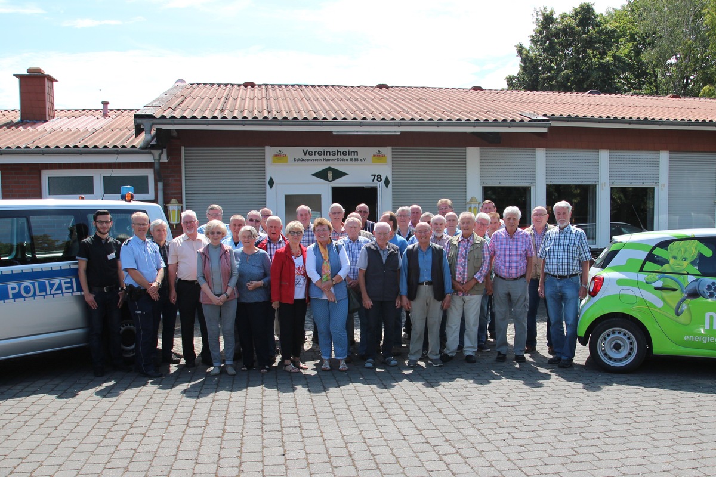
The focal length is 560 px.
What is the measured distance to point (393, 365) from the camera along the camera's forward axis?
267 inches

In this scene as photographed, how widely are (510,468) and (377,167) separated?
8.59 m

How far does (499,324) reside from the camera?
7.03 metres

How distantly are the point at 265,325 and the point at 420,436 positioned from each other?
2.64m

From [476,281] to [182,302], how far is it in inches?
141

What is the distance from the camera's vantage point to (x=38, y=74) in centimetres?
1466

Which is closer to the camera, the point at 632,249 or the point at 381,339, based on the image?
the point at 632,249

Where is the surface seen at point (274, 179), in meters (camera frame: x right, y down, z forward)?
(-1.73, -1.21, 11.59)

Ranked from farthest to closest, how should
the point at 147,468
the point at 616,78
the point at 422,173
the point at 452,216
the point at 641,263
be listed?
1. the point at 616,78
2. the point at 422,173
3. the point at 452,216
4. the point at 641,263
5. the point at 147,468

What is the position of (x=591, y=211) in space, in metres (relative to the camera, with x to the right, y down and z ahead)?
(5.54, -0.63, 13.31)

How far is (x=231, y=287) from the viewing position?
6.37m

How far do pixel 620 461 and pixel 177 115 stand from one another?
8870 mm

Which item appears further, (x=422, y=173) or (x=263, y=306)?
(x=422, y=173)

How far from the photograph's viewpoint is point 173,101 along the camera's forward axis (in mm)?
11852

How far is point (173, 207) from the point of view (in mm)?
10930

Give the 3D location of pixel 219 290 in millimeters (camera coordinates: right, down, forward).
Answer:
(-1570, 593, 6375)

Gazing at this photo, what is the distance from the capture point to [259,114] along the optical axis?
10.9m

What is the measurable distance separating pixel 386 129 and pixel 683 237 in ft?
20.0

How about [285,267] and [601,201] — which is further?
[601,201]

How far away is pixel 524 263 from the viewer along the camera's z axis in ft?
22.6

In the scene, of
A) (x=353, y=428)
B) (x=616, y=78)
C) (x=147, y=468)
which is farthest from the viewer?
(x=616, y=78)

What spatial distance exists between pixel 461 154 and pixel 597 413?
812 cm

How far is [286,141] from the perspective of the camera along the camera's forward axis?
37.6 feet
